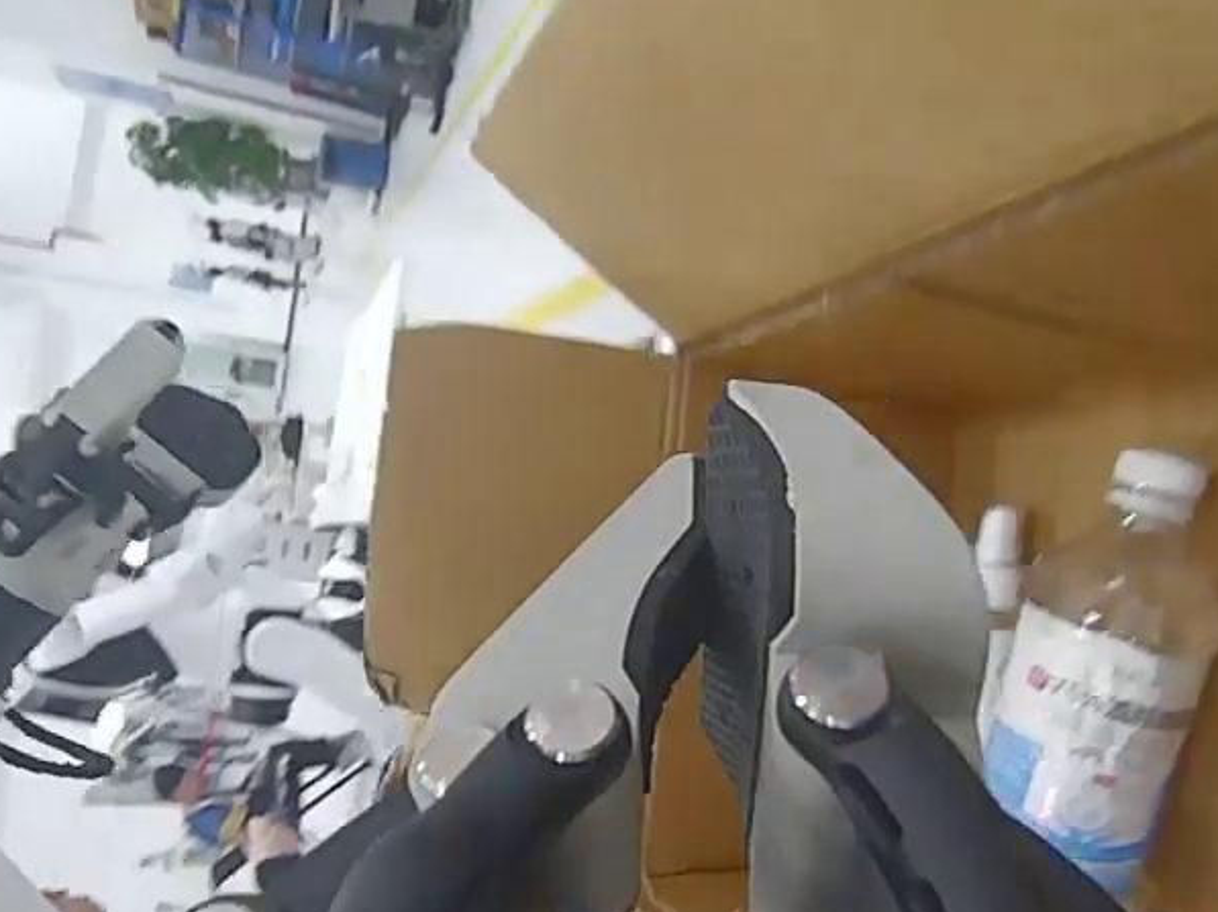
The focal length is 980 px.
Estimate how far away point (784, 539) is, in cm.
10.5
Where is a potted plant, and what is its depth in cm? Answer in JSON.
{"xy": [209, 149], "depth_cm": 577.8}
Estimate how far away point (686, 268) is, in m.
0.367
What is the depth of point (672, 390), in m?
0.425
